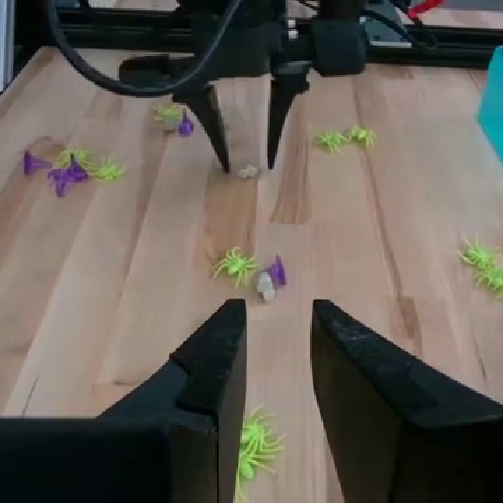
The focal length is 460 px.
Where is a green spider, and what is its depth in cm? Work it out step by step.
Position in the image: (239, 266)
Edges: (222, 259), (249, 279)
Size in the image = √((249 - 222)² + (279 - 259)²) = 34 px
True size ≈ 2.4 cm
Distance from the camera = focal length × true size / size in the image = 460 × 2.4 / 34 = 32.5 cm
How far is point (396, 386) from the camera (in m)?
0.066
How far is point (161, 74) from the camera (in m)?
0.329
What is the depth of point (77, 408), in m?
0.250
